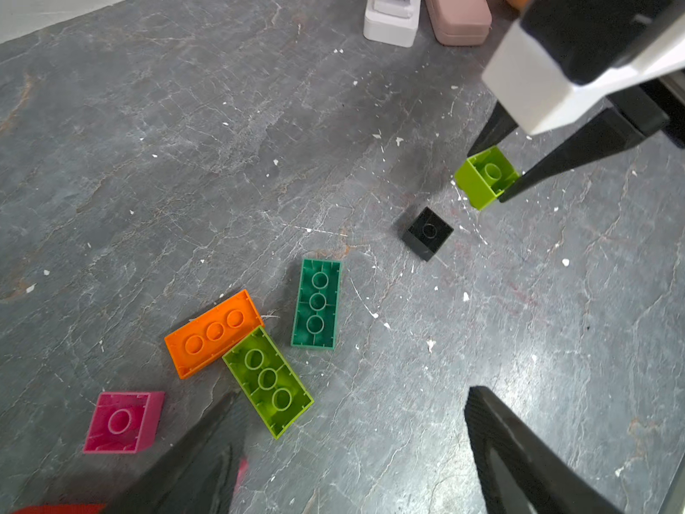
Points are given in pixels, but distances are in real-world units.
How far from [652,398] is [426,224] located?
0.231 meters

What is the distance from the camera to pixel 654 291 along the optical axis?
0.854 ft

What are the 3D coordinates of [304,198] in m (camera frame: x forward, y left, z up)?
(0.277, 0.036, 0.053)

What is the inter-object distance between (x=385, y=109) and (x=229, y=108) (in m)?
0.169

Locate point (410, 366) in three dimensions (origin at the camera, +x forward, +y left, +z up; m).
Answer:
(0.231, -0.055, -0.082)

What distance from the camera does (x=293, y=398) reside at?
0.205m

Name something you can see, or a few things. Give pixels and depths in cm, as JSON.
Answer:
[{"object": "pink brick", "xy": [123, 422], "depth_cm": 20.0}, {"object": "dark green brick", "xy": [316, 303], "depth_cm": 22.9}, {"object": "long lime brick", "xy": [267, 381], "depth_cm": 21.1}, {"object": "orange brick", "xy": [213, 333], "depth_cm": 22.6}]

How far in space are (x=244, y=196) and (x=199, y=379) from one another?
0.487 feet

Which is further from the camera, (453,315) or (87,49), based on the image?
(87,49)

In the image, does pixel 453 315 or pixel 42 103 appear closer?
pixel 453 315

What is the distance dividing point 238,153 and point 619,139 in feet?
0.941

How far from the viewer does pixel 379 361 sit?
0.760 feet

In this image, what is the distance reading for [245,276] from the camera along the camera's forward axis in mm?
250

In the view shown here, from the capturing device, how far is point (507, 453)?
0.255 ft

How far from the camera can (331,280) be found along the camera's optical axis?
0.233m

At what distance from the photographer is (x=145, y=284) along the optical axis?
24.4 centimetres

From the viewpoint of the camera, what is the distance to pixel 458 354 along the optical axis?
235 mm

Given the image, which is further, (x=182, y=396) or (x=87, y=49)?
(x=87, y=49)
